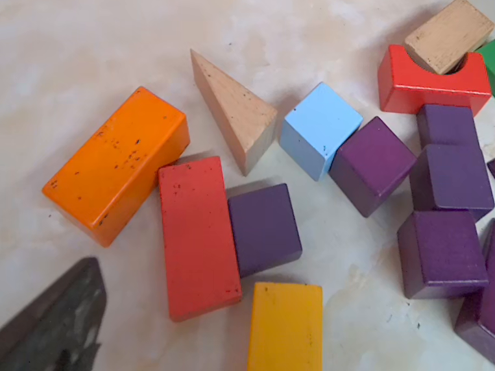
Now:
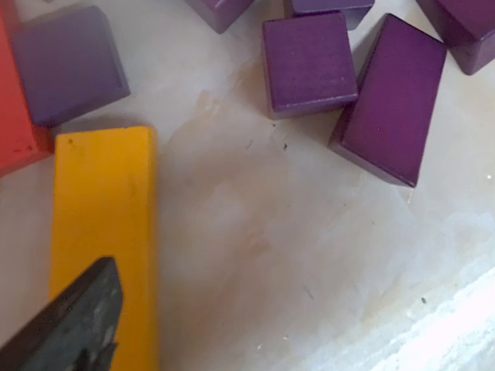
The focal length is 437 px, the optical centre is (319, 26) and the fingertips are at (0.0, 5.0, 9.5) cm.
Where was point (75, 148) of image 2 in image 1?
[269, 296]
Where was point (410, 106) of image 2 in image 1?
out of view
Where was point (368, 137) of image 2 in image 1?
out of view
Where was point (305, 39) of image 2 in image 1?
[445, 229]
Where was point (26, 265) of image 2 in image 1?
out of view
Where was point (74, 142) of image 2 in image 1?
[269, 290]
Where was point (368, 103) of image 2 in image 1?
[493, 292]
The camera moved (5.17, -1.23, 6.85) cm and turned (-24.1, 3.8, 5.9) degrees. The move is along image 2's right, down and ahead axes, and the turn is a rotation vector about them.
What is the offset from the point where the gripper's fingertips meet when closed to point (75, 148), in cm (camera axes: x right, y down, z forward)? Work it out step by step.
Same point in image 1: (269, 296)
Lens distortion: small
Corrected for the turn = (269, 296) rotated by (24.1, -3.8, -5.9) degrees = (264, 90)
Shift in x = 264 - 75 = 189 px
Pixels from centre = 264 - 319 = -55 px
Depth = (focal length × move right - pixels from centre × move ahead) / shift = (437 × 5.17 - (-55) × 6.85) / 189 = (2259.29 - (-376.75)) / 189 = 2636.04 / 189 = 13.9 cm
Right of the camera ≈ -7.7 cm
Down from the camera ≈ 3.7 cm
Offset = (right, down, depth) - fingertips = (-7.7, 3.7, 13.9) - (0.0, 5.0, 9.5) = (-7.7, -1.3, 4.4) cm
Between the fingers? no
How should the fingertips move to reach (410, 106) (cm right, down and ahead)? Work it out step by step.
Same point in image 1: out of view, so can't triangulate
Depth ≈ 16.1 cm
Right of the camera ≈ 3.4 cm
Down from the camera ≈ 2.8 cm
Offset = (right, down, depth) - fingertips = (3.4, 2.8, 16.1) - (0.0, 5.0, 9.5) = (3.4, -2.2, 6.6) cm
Between the fingers? no
